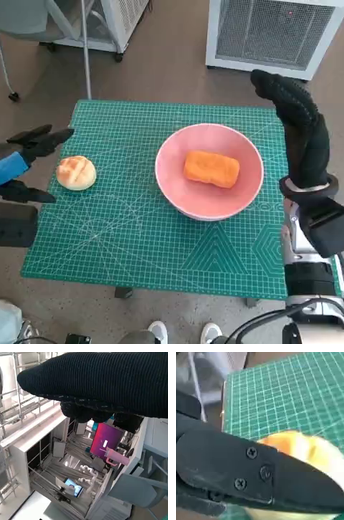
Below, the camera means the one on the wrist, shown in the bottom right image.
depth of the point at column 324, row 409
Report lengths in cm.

Close to 31.5 cm.

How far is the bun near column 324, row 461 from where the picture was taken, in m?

Somewhere near 0.221 m.

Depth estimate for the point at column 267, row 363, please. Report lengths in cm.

I'd estimate 41.7 cm.

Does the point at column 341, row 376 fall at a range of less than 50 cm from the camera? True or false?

True

